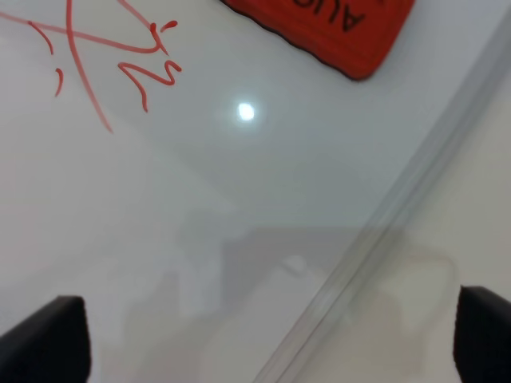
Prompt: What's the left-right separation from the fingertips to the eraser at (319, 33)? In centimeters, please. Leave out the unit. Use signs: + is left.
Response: -3.5

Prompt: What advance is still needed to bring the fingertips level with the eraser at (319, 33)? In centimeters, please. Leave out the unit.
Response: 16.9

